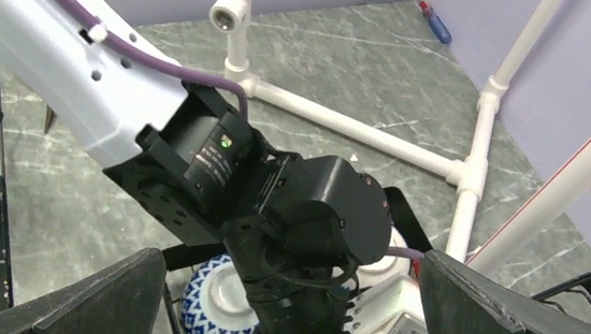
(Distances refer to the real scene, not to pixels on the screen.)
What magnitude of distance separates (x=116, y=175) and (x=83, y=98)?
5.2cm

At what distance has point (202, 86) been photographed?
0.294 m

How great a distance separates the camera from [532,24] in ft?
2.097

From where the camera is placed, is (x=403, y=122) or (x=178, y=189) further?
(x=403, y=122)

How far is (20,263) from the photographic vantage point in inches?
19.87

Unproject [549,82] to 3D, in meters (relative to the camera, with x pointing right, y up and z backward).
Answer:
(0.363, 0.121, -0.662)

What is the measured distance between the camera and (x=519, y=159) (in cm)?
70.3

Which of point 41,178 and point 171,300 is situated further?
point 41,178

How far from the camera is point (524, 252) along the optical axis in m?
0.604

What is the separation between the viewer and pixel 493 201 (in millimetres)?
648

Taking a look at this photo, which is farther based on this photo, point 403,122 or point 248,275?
point 403,122

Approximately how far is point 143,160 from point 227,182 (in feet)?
0.175

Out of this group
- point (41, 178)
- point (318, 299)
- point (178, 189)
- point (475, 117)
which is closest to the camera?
point (178, 189)

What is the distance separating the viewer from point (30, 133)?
1.987 feet

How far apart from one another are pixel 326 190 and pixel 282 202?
0.030m

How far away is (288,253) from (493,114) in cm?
54.1

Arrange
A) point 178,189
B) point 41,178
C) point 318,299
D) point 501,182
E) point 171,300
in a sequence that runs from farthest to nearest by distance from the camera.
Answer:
1. point 501,182
2. point 41,178
3. point 171,300
4. point 318,299
5. point 178,189

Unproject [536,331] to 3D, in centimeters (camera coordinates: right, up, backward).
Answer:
(4.1, -2.8, -7.5)

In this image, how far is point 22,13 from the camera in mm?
228

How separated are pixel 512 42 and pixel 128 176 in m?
0.641

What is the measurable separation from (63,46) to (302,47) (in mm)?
572

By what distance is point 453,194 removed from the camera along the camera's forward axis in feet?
2.109

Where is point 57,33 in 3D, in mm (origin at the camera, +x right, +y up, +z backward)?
(-117, 65, -237)
